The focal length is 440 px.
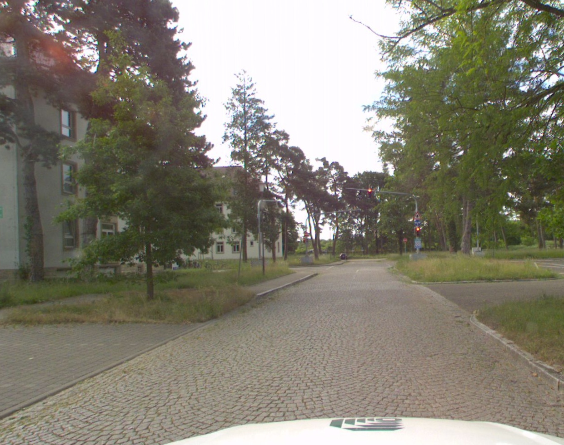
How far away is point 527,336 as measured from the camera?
6.04m

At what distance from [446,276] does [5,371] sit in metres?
17.1

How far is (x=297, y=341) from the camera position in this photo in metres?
7.45

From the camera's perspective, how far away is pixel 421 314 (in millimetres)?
9928

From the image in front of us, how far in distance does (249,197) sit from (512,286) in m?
44.9

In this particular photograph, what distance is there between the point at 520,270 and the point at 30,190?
2368 centimetres

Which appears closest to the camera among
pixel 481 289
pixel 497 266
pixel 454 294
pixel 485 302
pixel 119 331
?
pixel 119 331

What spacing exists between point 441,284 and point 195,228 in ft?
33.3

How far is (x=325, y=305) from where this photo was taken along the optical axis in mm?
12014

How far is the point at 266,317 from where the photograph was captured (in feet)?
36.0

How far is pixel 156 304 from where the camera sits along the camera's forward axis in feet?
44.3

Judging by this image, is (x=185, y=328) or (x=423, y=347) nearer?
(x=423, y=347)

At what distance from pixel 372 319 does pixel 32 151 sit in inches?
619

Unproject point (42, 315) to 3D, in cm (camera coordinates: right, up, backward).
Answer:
(-570, -229, -1196)

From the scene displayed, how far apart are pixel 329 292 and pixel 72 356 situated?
989cm

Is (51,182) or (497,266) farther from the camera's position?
(51,182)

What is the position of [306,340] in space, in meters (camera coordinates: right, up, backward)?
(0.49, -2.01, -7.48)

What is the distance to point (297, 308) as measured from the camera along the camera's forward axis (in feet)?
39.5

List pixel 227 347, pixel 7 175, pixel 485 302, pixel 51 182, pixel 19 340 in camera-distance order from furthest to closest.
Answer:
pixel 51 182 → pixel 7 175 → pixel 485 302 → pixel 19 340 → pixel 227 347

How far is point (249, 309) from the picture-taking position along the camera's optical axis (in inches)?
509

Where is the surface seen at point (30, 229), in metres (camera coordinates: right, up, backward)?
(-11.52, -0.44, -23.43)

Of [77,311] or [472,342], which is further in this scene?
[77,311]

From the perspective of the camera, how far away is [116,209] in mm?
15375
